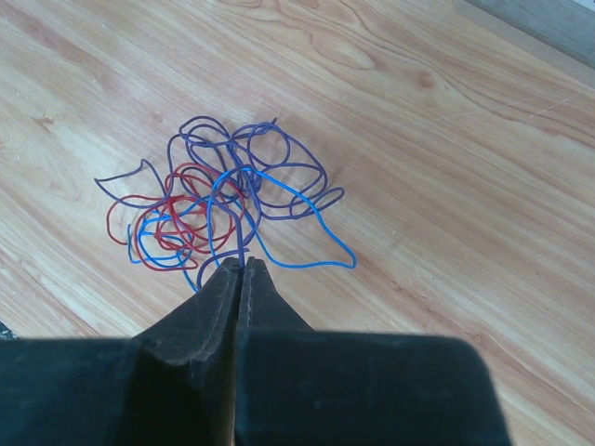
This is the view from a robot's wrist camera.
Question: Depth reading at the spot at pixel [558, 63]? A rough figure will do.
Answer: 0.22 meters

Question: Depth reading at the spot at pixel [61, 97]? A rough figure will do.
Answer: 0.30 meters

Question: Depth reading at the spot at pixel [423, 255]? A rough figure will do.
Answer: 0.26 meters

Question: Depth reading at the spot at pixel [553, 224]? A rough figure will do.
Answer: 0.24 meters

